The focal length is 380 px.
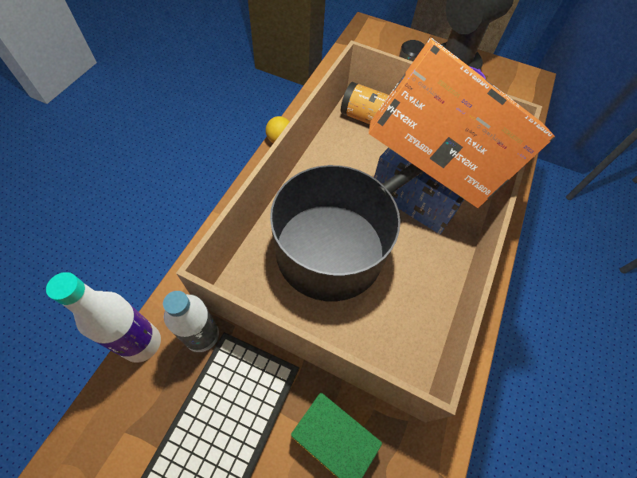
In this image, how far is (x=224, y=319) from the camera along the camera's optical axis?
62.2 centimetres

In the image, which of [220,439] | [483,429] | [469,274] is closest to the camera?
[220,439]

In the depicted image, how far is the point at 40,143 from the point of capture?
1.762 m

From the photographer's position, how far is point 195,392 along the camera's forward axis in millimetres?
553

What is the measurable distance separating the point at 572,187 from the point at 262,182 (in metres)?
1.718

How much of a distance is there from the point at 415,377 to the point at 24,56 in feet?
6.854

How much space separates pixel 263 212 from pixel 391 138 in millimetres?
276

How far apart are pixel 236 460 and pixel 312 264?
0.313 m

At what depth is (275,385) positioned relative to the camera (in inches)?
22.04

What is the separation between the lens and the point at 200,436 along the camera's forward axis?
52.6cm

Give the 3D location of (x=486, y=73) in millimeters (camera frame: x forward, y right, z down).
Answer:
(960, 419, -413)

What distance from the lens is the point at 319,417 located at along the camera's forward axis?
52.2 centimetres

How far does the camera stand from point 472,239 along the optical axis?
716 millimetres

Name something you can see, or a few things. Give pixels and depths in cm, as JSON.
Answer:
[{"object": "bottle", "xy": [190, 321], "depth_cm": 49.8}, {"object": "box", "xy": [458, 126], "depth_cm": 55.5}, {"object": "sponge", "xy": [336, 439], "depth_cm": 50.9}]

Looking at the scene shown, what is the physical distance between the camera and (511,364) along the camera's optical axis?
1.375 metres

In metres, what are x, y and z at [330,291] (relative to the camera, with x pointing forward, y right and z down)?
(0.602, 0.018, 0.083)

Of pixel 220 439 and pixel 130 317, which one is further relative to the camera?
pixel 220 439

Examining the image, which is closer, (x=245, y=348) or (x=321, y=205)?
(x=245, y=348)
